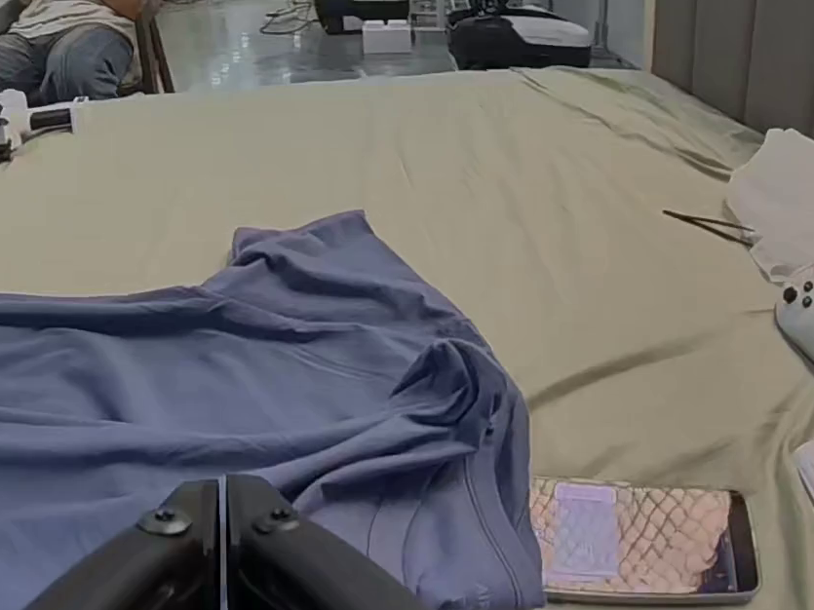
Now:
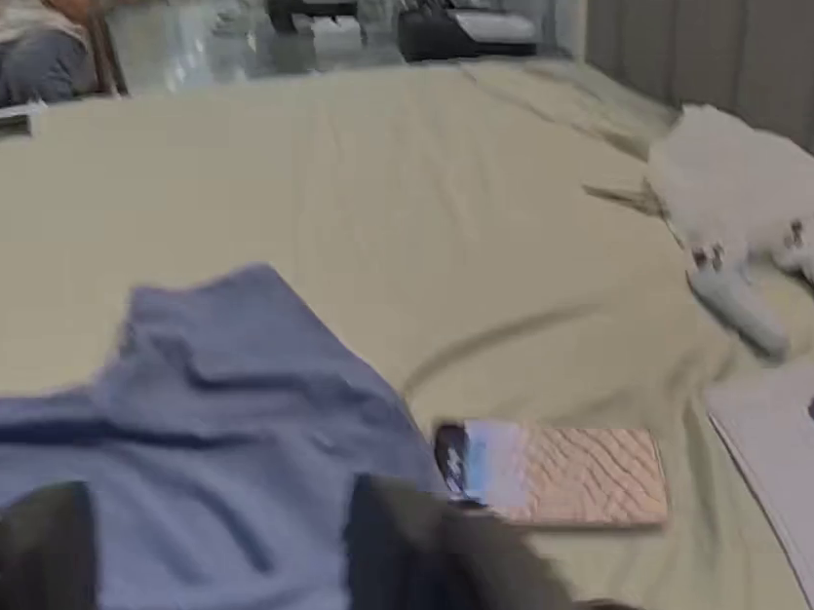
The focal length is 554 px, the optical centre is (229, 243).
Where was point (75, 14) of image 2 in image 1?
[122, 8]
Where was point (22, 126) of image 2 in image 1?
[65, 122]
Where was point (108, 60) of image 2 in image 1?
[155, 57]
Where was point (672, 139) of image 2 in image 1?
[753, 162]
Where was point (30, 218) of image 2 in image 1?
[71, 222]
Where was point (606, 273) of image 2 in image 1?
[694, 308]
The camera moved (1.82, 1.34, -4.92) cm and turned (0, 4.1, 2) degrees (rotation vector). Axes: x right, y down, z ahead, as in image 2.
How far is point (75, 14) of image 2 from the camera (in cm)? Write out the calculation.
Same point in image 1: (122, 8)
Lens distortion: too large to triangulate
Depth by eye ≈ 158.5 cm
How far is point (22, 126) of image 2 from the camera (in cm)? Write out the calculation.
Same point in image 1: (65, 122)
Lens distortion: too large to triangulate
Depth by eye ≈ 102.2 cm
